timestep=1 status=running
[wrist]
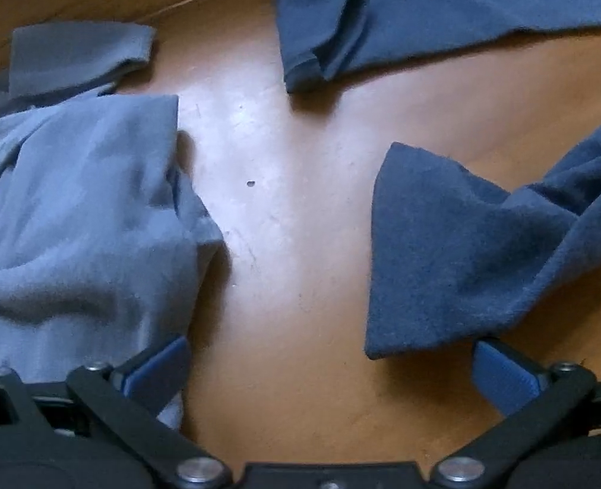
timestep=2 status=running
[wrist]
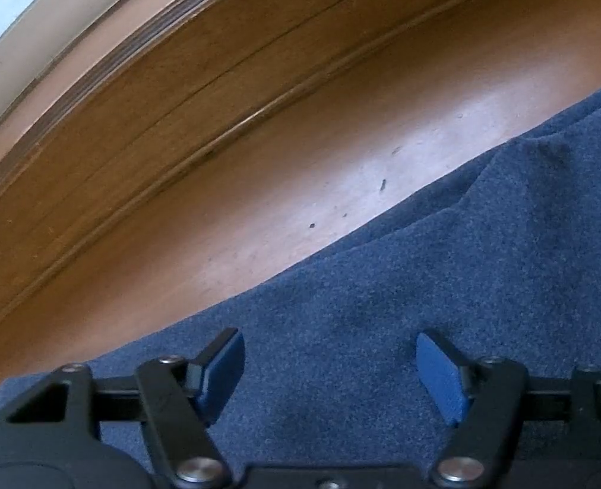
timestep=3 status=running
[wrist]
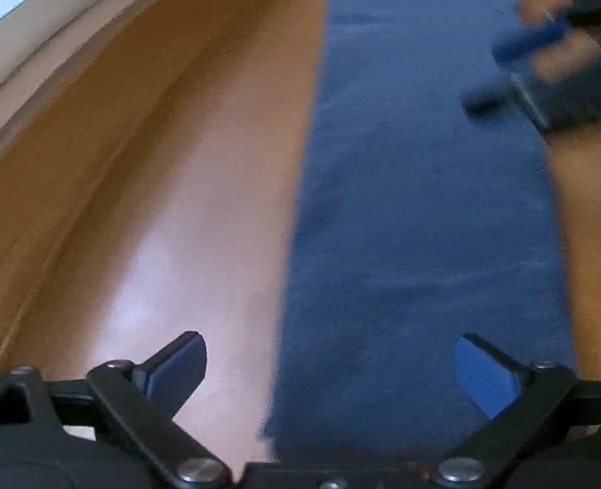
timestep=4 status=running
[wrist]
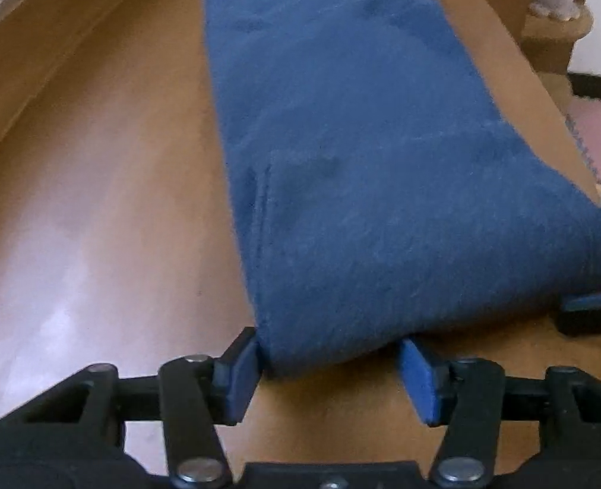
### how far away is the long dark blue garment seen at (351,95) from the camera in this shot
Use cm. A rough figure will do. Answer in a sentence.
The image puts the long dark blue garment seen at (351,95) at a depth of 25 cm.

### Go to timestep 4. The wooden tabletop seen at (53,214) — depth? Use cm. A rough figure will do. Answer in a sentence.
The wooden tabletop seen at (53,214) lies at roughly 24 cm from the camera.

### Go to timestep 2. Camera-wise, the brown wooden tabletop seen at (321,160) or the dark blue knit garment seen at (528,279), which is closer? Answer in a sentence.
Between the brown wooden tabletop seen at (321,160) and the dark blue knit garment seen at (528,279), the one more in the foreground is the dark blue knit garment.

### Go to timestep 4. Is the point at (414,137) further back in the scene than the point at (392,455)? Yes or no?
yes

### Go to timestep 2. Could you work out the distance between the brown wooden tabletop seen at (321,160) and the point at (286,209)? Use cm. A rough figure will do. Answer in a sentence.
The direct distance between the brown wooden tabletop seen at (321,160) and the point at (286,209) works out to 3 cm.

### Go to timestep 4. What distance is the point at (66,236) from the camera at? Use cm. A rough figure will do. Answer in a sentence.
The point at (66,236) is at a depth of 23 cm.

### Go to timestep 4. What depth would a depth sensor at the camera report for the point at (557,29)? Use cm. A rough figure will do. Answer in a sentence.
From the lens, the point at (557,29) is about 106 cm away.

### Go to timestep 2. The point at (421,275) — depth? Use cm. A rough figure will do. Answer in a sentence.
The scene depth at the point at (421,275) is 17 cm.

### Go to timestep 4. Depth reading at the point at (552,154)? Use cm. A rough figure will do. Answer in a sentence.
The distance from the camera to the point at (552,154) is 22 cm.

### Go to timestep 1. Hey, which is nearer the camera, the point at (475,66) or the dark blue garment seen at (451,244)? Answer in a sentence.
Out of the point at (475,66) and the dark blue garment seen at (451,244), closest to the camera is the dark blue garment seen at (451,244).

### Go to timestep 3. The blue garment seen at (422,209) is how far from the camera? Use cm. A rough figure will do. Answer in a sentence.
The blue garment seen at (422,209) appears at a camera distance of 25 cm.

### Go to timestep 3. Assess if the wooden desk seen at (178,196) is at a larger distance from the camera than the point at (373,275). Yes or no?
yes

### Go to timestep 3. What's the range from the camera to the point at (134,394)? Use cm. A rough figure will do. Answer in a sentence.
From where the picture was taken, the point at (134,394) is about 9 cm away.

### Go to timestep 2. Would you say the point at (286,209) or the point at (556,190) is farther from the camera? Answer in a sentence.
Measured from the camera, the farther of the point at (286,209) and the point at (556,190) is the point at (286,209).

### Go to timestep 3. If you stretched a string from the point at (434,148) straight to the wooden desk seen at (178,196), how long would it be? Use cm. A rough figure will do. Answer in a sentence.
The vector from the point at (434,148) to the wooden desk seen at (178,196) has a length of 18 cm.

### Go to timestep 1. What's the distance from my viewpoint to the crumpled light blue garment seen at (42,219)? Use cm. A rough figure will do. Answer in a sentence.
Measured from the camera, the crumpled light blue garment seen at (42,219) is 18 cm away.

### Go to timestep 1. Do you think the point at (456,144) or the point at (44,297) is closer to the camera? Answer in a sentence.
Between the point at (456,144) and the point at (44,297), the lens is nearest to the point at (44,297).

